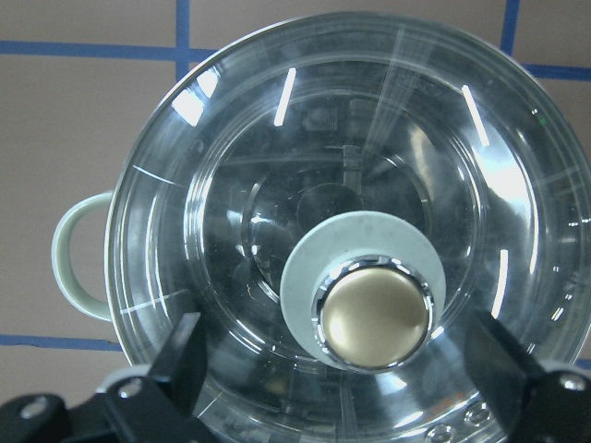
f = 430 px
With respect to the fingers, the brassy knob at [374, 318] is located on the right.
